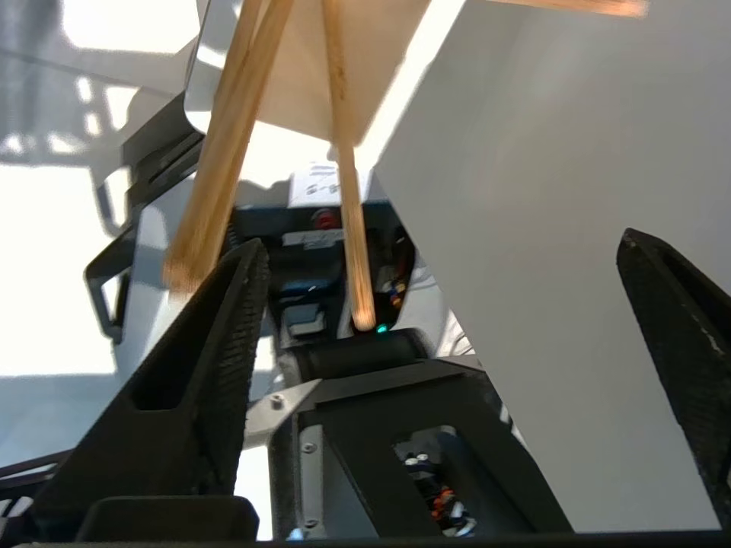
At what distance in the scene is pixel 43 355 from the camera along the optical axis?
3.356 feet

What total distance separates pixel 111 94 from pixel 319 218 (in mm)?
368

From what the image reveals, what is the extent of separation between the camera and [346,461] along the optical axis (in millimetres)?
370

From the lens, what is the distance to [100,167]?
2.596 ft

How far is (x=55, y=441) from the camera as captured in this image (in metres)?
1.202

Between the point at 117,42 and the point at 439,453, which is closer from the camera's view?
the point at 439,453

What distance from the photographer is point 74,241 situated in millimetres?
867

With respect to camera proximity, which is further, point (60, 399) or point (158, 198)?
point (60, 399)

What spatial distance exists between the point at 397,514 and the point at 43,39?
0.721 metres

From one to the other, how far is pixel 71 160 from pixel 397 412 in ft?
2.150

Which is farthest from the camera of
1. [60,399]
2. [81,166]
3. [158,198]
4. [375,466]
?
[60,399]

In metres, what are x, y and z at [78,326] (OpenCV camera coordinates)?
(-0.552, 0.101, 0.993)

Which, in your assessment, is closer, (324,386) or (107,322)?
(324,386)

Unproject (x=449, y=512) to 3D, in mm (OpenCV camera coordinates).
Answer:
(63, 178, 362)

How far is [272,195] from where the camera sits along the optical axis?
583 mm

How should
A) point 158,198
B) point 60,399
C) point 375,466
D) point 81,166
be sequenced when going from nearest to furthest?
point 375,466
point 158,198
point 81,166
point 60,399

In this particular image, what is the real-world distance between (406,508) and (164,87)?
0.663 meters

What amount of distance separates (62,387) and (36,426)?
145 mm

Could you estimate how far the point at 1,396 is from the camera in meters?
1.067

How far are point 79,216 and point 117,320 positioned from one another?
22.8 centimetres

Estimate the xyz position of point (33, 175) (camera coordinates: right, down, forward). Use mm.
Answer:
(-495, -148, 778)

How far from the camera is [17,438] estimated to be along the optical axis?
116.1 cm

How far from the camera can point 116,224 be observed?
2.813ft
